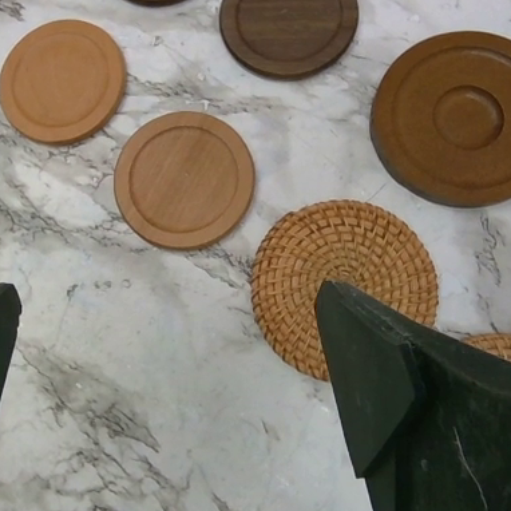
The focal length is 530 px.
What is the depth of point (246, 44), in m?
0.344
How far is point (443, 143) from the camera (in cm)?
31.3
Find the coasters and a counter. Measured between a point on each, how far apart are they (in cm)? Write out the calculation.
Coasters: pixel (185, 178), depth: about 33.4 cm
Counter: pixel (163, 440), depth: about 31.3 cm
Offset in the image plane: about 15.8 cm
Depth offset = 33.4 - 31.3 = 2.1 cm
Straight-line distance = sqrt(offset in the image plane^2 + depth offset^2) = sqrt(15.8^2 + 2.1^2) = 15.9 cm
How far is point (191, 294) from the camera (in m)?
0.326
